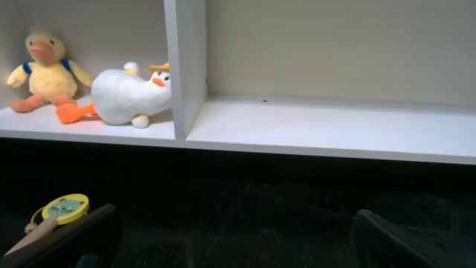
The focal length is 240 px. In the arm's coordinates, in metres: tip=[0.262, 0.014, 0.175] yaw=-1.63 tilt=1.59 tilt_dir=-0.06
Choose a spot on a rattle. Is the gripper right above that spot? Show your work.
Rattle: at (64, 210)
Going straight down, the gripper lands: below the picture
Error right in the picture: about -0.214 m
Error up in the picture: about 0.144 m
Picture right, in the arm's axes = (cos(yaw), sin(yaw)) = (cos(-1.63), sin(-1.63)) = (-0.059, -0.998)
Picture up, in the arm's axes = (-sin(yaw), cos(yaw)) = (0.998, -0.059)
Move = error right * picture right + error up * picture up = -0.214 * (-0.059, -0.998) + 0.144 * (0.998, -0.059) = (0.156, 0.205) m
New position = tip + move = (0.262, 0.014) + (0.156, 0.205) = (0.418, 0.219) m
Length of the move = sqrt(0.156^2 + 0.205^2) = 0.258 m
Lined up (within 0.02 m)? 0.258 >= 0.02, so no
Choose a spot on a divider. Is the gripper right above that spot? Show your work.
Divider: at (186, 67)
Going straight down, the gripper lands: below the picture
Error right in the picture: about -0.067 m
Error up in the picture: about 0.229 m
Picture right, in the arm's axes = (cos(yaw), sin(yaw)) = (cos(-1.63), sin(-1.63)) = (-0.059, -0.998)
Picture up, in the arm's axes = (-sin(yaw), cos(yaw)) = (0.998, -0.059)
Move = error right * picture right + error up * picture up = -0.067 * (-0.059, -0.998) + 0.229 * (0.998, -0.059) = (0.232, 0.053) m
New position = tip + move = (0.262, 0.014) + (0.232, 0.053) = (0.494, 0.067) m
Length of the move = sqrt(0.232^2 + 0.053^2) = 0.238 m
Lined up (within 0.02 m)? 0.238 >= 0.02, so no
